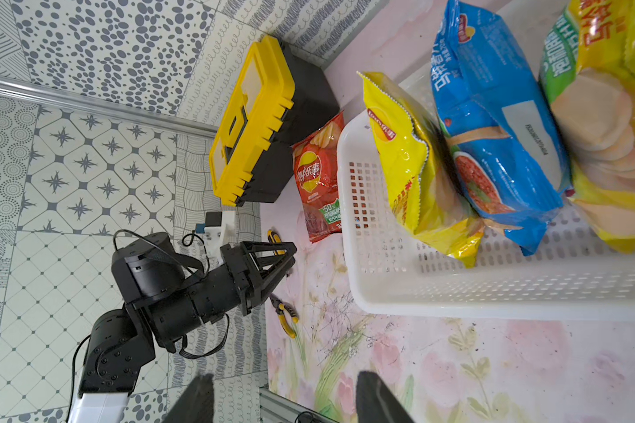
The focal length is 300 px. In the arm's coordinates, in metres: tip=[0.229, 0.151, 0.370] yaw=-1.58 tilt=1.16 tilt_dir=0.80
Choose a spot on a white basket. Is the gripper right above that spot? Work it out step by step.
White basket: pixel (459, 301)
Spot straight below the gripper: (622, 328)
Offset right in the image ≈ -0.093 m
Offset up in the image ≈ 0.020 m
Image right, in the arm's axes = (cos(yaw), sin(yaw)) = (cos(-1.58), sin(-1.58)) = (-0.009, -1.000)
Image up, in the arm's axes = (-sin(yaw), cos(yaw)) = (1.000, -0.009)
Move = offset right × image right + offset up × image up = -0.093 × (-0.009, -1.000) + 0.020 × (1.000, -0.009) = (0.021, 0.093) m
New position = tip + move = (0.229, 0.151) + (0.021, 0.093) = (0.250, 0.244) m
Length of the move = √(0.021² + 0.093²) = 0.095 m
Lined up (within 0.02 m)? 0.095 ≥ 0.02, so no
